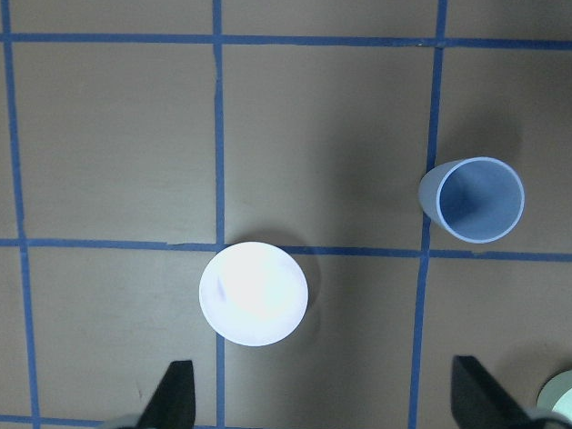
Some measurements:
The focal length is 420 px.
Q1. Guess how far pixel (441, 166) is from the lens. Round it. Tell me briefly.
A1. Around 43cm.

Q2. Estimate the camera's range to pixel (149, 22). Round it. Tell me briefly.
A2. Depth: 47cm.

Q3. How far is pixel (441, 166) away from pixel (229, 131)? Round it. Tell me briefly.
A3. roughly 24cm

Q4. In this picture, how far from the camera is pixel (229, 131)? Round it. Tell me briefly.
A4. It's 49cm away.

Q5. What distance is pixel (128, 230) from the camera at? Round it. Tell me briefly.
A5. That's 51cm.

